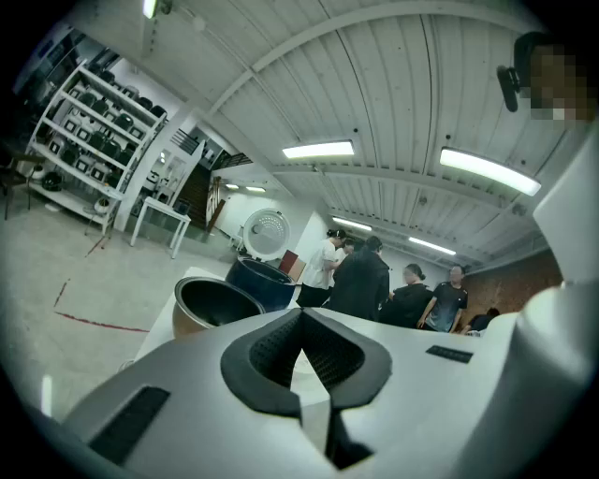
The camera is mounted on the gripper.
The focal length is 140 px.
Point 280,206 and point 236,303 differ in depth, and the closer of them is point 236,303.
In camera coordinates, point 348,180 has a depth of 2.7 metres.
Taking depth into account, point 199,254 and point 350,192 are 3.7 metres apart.
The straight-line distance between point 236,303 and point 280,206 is 4.4 metres.
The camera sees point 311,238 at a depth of 4.1 metres.
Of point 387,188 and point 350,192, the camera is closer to point 387,188.
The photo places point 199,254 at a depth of 2.7 metres.
